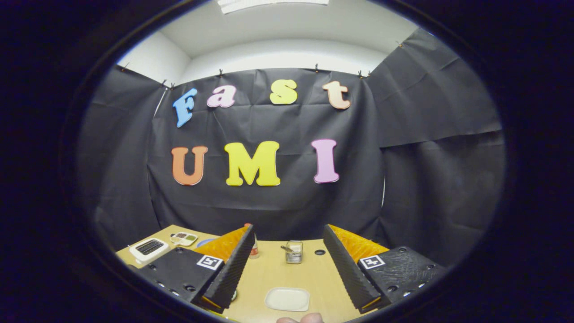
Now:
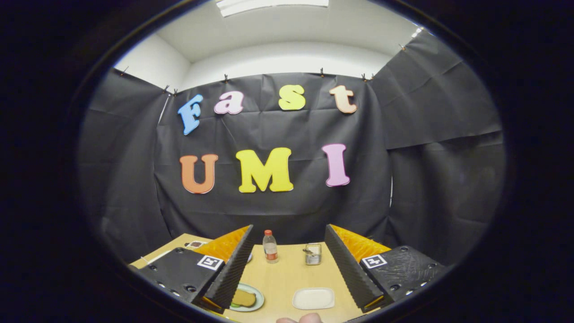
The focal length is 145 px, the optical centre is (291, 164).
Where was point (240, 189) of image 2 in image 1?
[227, 182]
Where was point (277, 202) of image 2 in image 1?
[263, 197]
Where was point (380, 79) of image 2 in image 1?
[376, 75]
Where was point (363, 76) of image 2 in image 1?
[359, 73]
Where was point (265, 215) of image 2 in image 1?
[251, 209]
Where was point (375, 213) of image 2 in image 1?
[365, 213]
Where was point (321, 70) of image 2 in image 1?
[316, 65]
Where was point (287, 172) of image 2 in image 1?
[274, 166]
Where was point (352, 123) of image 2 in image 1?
[344, 119]
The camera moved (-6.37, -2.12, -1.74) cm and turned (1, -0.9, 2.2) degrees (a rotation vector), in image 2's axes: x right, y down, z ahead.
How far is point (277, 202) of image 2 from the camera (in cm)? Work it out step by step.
Match in image 1: (263, 197)
Lens distortion: too large to triangulate
Depth by eye ≈ 88.3 cm
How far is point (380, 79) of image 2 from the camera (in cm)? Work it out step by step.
Match in image 1: (376, 75)
Lens distortion: too large to triangulate
Depth by eye ≈ 78.3 cm
